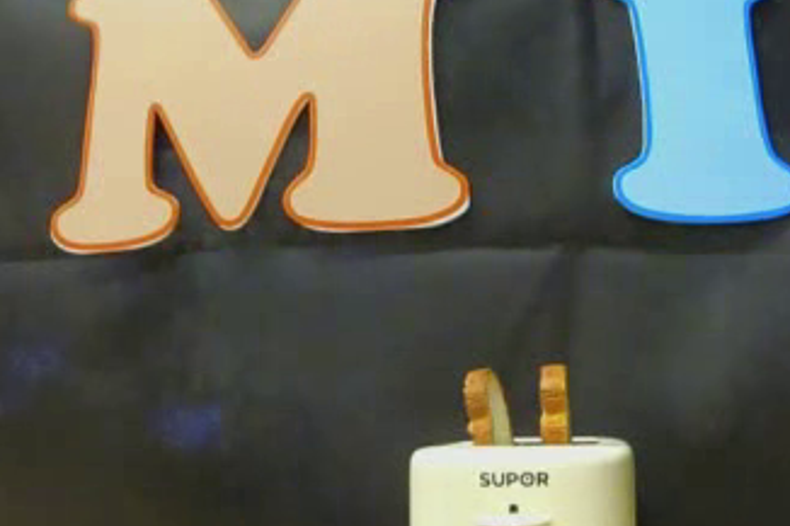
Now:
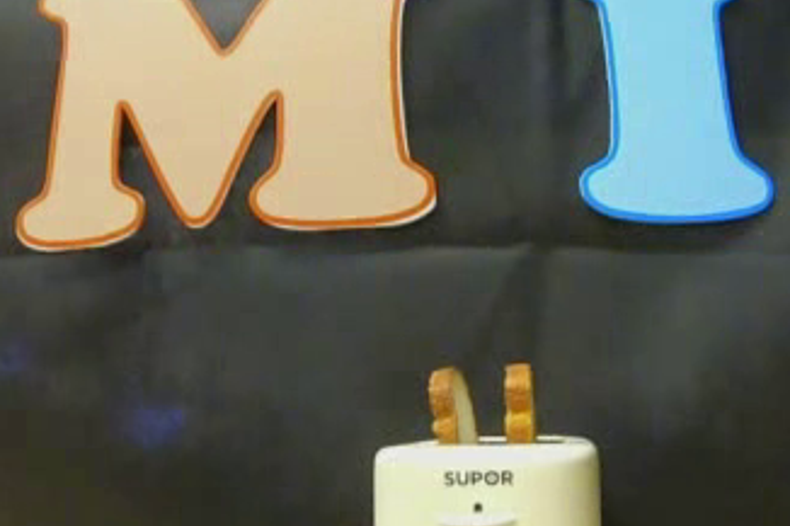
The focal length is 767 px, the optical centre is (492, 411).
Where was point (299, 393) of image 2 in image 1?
[334, 395]
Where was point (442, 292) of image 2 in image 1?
[476, 293]
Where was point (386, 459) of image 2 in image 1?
[421, 460]
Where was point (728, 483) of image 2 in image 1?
[762, 484]
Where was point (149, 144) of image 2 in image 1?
[182, 146]
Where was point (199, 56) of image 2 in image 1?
[231, 59]
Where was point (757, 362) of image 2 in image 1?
out of view
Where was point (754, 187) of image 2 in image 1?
[787, 187]
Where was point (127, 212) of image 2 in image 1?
[161, 214]
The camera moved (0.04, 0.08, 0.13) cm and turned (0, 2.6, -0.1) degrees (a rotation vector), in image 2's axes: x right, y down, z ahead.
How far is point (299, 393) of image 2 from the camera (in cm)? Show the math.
In image 1: (334, 395)
Lens distortion: small
Corrected for the turn = (334, 395) rotated by (0, -2.6, 0.1) degrees = (297, 395)
Disparity in x = 297 − 299 = -2 px, too small to triangulate
Estimated depth ≈ 63.9 cm
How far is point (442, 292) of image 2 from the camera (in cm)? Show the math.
In image 1: (476, 293)
Lens distortion: too large to triangulate
Estimated depth ≈ 63.0 cm
